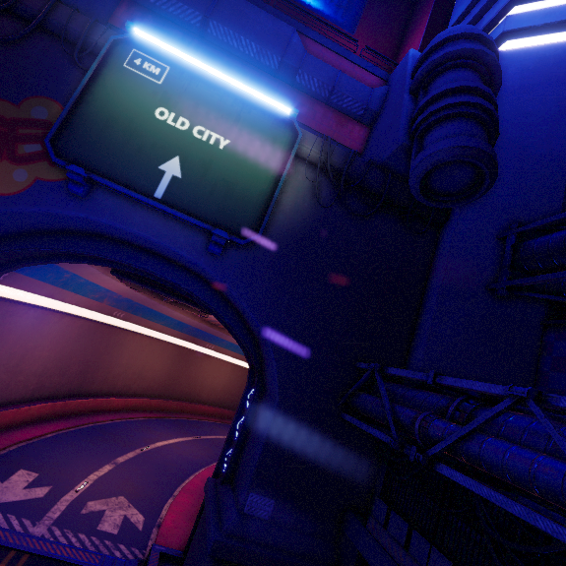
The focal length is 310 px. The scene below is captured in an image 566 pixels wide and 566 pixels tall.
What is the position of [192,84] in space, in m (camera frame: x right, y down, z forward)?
(-3.44, -7.50, 11.77)

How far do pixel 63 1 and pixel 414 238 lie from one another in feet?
54.0

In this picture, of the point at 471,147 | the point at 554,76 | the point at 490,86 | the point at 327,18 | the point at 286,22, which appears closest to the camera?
the point at 471,147

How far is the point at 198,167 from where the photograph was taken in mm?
11305

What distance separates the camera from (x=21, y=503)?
13651 millimetres

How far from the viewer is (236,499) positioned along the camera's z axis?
1117cm

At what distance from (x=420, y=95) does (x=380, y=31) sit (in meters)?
23.0

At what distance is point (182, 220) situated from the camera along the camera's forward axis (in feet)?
36.2

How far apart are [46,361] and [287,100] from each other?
904 inches

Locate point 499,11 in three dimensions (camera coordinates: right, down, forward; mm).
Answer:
(11859, -14925, 17842)

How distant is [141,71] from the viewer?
11.3m

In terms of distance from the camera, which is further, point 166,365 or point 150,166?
point 166,365

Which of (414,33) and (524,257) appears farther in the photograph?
(414,33)

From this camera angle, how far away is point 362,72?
57.2 feet

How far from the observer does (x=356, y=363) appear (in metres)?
12.3

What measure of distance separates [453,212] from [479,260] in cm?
265

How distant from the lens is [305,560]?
33.6ft

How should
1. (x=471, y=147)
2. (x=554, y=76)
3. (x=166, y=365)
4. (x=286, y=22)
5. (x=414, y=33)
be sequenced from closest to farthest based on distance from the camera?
(x=471, y=147) < (x=554, y=76) < (x=286, y=22) < (x=414, y=33) < (x=166, y=365)

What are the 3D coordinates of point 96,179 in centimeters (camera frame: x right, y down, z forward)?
(-617, -341, 1018)

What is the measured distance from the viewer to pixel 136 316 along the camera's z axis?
2918cm

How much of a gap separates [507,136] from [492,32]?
7.79m

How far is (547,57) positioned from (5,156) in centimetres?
2281

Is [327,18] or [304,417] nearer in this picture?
[304,417]
